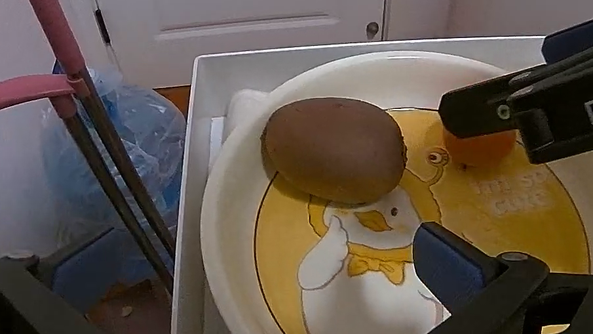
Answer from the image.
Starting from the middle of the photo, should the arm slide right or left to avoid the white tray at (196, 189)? right
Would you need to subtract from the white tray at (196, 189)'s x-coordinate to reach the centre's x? no
